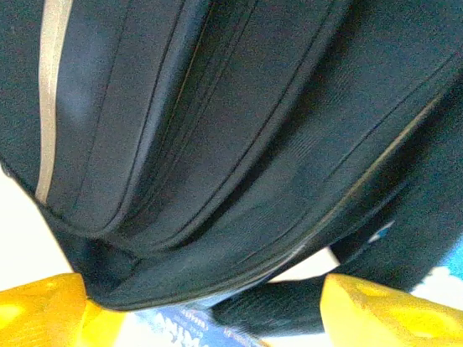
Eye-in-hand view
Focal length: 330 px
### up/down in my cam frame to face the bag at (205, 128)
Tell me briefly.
Go up.

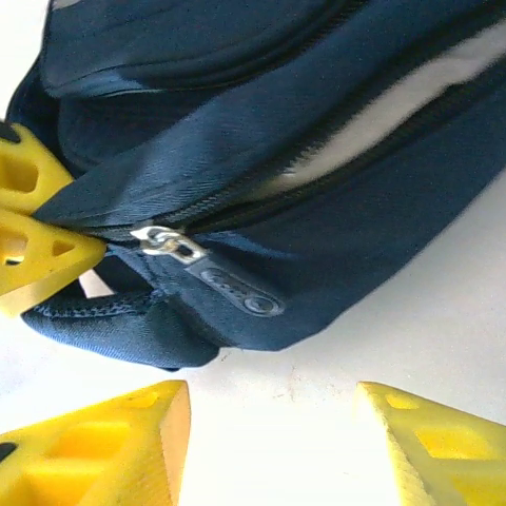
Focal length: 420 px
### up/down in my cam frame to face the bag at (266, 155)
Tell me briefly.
Go up.

